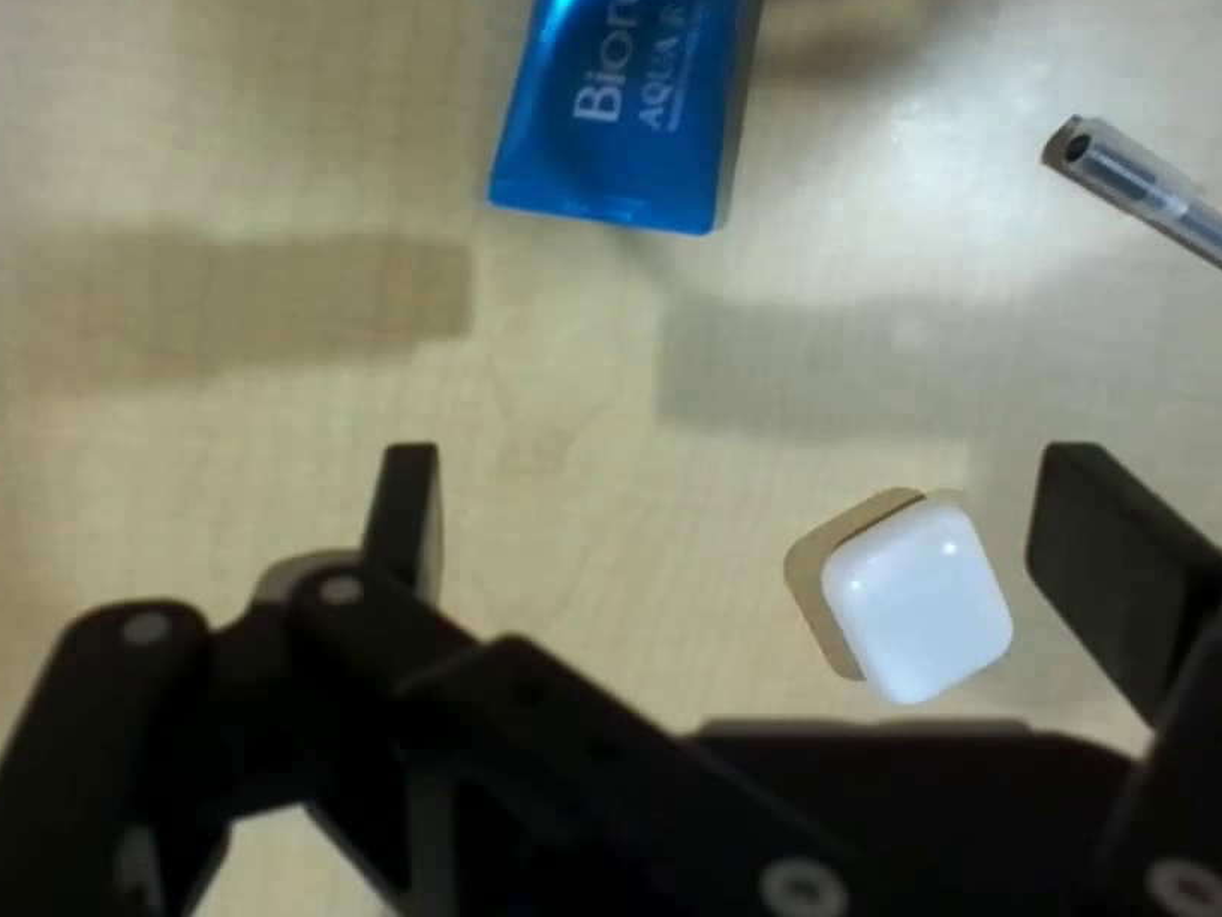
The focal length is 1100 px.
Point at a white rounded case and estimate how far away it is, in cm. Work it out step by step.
Location: (915, 601)
Edges: (876, 521), (960, 680)
Size in pixels = sqrt((960 - 876)^2 + (680 - 521)^2) = 180 px
Physical size: about 5.2 cm
Distance from the camera = focal length * physical size / size in pixels = 1100 * 5.2 / 180 = 31.8 cm
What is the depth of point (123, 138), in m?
0.247
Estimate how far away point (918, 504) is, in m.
0.299
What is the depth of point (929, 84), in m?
0.271
